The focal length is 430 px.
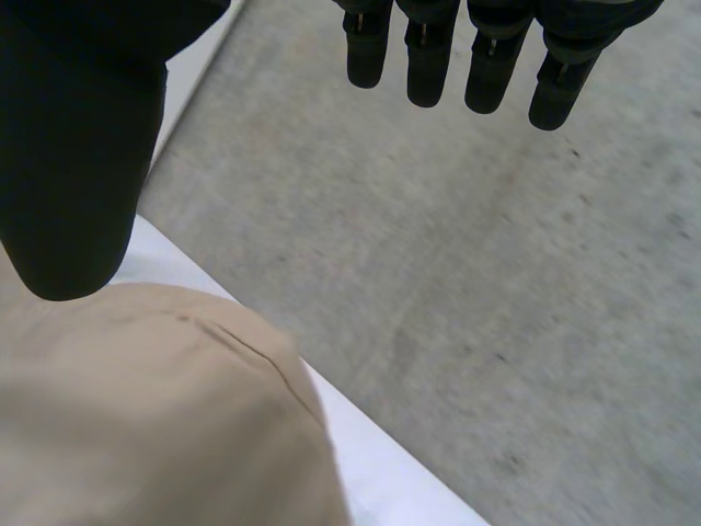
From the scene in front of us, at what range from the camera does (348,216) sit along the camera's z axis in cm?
64.4

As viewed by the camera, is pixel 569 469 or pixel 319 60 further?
pixel 319 60

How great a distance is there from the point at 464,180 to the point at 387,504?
1.309ft

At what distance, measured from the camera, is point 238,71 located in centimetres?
78.7

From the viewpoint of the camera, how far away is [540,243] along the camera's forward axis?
20.61 inches

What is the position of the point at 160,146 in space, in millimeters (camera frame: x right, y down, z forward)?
(-363, -221, 838)

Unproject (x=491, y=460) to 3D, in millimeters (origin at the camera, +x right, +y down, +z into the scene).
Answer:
(173, 240, 512)

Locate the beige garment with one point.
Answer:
(144,416)

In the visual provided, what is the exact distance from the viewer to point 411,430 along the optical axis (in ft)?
1.832

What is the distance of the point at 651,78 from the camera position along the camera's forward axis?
1.615 ft

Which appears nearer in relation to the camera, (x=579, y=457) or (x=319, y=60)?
(x=579, y=457)

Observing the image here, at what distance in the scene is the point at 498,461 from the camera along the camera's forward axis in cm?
50.8

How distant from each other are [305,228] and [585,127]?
402mm

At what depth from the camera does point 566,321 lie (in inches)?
19.63

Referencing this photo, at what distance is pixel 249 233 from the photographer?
2.363 ft

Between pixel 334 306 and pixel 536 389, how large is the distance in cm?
28.5

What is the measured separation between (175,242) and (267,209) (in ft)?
0.679
